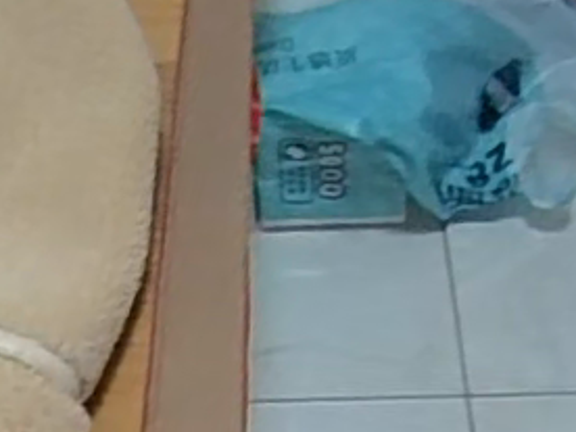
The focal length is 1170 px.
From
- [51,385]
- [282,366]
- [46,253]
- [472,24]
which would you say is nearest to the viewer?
[51,385]

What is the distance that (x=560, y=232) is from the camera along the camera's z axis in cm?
128.4

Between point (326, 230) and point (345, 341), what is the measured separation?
0.163 meters

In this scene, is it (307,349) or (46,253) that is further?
(307,349)

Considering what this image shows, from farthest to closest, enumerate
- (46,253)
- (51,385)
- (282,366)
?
(282,366), (46,253), (51,385)

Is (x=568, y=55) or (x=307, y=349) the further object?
(x=568, y=55)

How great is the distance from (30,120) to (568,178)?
2.698 ft

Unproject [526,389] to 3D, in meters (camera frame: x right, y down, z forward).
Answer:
(0.235, 0.170, 1.144)

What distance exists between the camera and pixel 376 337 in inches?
46.81

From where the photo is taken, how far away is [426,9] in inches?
50.18

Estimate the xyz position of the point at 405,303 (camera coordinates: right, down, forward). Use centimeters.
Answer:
(12.3, 9.1, 121.6)

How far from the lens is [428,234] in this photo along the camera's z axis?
1275 millimetres

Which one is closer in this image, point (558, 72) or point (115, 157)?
point (115, 157)

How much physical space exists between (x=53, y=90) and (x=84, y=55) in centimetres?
2.7

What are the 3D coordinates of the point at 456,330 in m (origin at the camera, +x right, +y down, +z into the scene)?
(0.170, 0.116, 1.180)

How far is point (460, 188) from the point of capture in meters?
1.287

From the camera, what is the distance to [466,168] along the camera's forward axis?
4.377 ft

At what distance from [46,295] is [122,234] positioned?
0.191 ft

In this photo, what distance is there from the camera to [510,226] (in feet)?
4.231

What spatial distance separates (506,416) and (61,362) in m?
0.694

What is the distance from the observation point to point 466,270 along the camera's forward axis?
123.2 cm

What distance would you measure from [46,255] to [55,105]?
4.08 inches

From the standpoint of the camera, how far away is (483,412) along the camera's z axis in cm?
112.6
